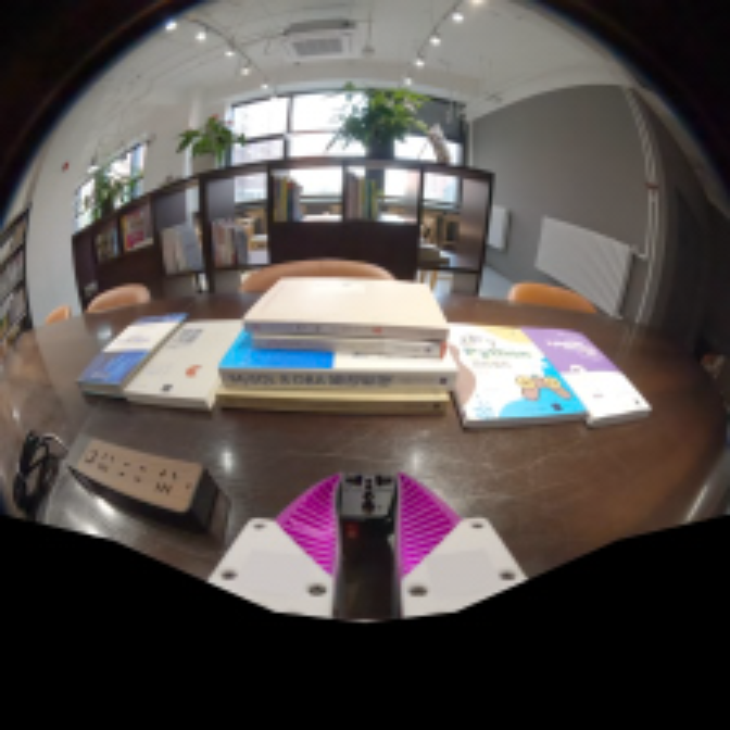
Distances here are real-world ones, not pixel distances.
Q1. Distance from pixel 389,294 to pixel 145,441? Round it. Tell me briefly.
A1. Roughly 0.4m in a straight line.

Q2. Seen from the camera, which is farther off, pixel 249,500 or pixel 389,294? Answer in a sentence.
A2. That's pixel 389,294.

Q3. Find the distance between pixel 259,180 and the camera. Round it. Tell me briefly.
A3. About 4.5m.

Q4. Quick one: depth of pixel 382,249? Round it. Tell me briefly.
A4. Somewhere near 1.4m.

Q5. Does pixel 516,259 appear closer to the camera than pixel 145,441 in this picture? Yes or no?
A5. no

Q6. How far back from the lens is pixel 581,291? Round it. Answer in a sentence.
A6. I'd say 2.3m.

